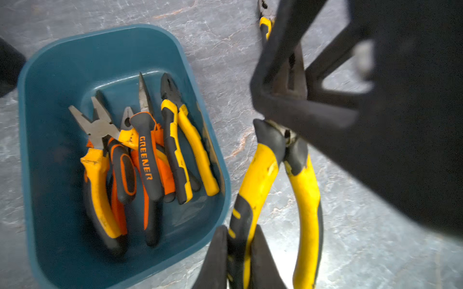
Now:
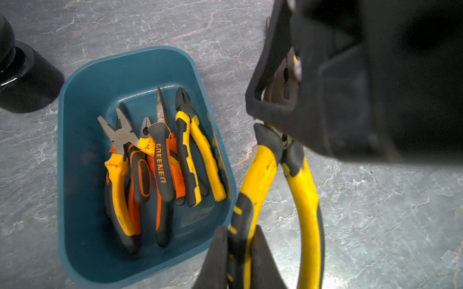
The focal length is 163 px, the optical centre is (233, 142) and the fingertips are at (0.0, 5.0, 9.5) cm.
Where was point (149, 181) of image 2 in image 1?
[134, 178]
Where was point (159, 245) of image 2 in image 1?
[148, 245]
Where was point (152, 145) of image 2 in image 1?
[136, 137]
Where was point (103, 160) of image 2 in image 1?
[78, 156]
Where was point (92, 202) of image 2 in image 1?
[69, 203]
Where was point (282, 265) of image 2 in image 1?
[277, 257]
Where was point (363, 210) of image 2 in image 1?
[355, 198]
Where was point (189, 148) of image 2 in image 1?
[177, 140]
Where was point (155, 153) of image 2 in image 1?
[139, 147]
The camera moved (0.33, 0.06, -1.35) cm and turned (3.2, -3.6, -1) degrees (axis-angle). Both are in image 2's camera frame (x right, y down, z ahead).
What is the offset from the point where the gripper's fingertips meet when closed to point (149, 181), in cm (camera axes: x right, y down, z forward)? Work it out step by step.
Match in image 1: (134, 178)
Lens distortion: small
Corrected for the turn = (134, 178) rotated by (-3.2, 3.6, 1) degrees = (146, 185)
Disparity in y = 185 - 181 = 4 px, too small to triangulate
Depth by eye ≈ 19.5 cm
Right of the camera ≈ -10.1 cm
Down from the camera ≈ 4.4 cm
From the fingertips = (right, down, depth) - fingertips = (-10.1, 4.4, 19.5) - (0.0, 5.0, 9.5) = (-10.1, -0.6, 10.0) cm
Between the fingers? no
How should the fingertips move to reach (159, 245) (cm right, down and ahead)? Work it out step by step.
Match in image 1: (148, 245)
Lens distortion: small
Corrected for the turn = (148, 245) rotated by (-3.2, 3.6, 1) degrees = (156, 253)
Disparity in y = 253 - 245 = 8 px, too small to triangulate
Depth by eye ≈ 19.1 cm
Right of the camera ≈ -8.7 cm
Down from the camera ≈ 11.4 cm
From the fingertips = (right, down, depth) - fingertips = (-8.7, 11.4, 19.1) - (0.0, 5.0, 9.5) = (-8.7, 6.4, 9.6) cm
Between the fingers? no
